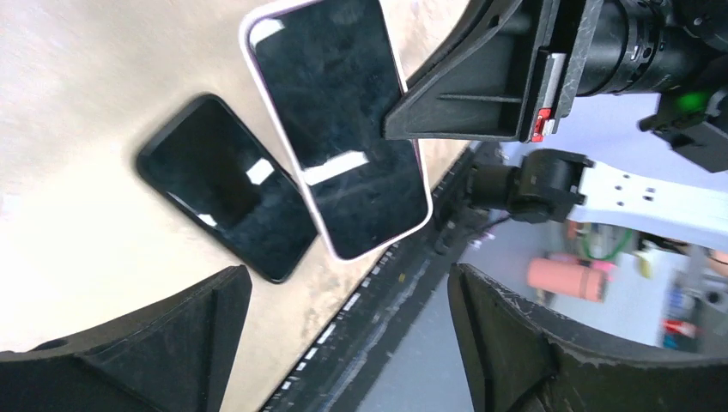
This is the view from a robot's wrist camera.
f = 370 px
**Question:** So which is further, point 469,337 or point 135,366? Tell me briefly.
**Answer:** Point 469,337 is further.

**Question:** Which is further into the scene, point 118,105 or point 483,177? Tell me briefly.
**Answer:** Probably point 483,177.

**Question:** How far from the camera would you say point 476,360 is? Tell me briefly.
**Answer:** That's 12 cm.

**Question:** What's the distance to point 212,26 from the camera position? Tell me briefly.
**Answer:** It's roughly 25 cm from the lens.

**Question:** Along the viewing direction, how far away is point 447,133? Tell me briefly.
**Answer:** That's 21 cm.

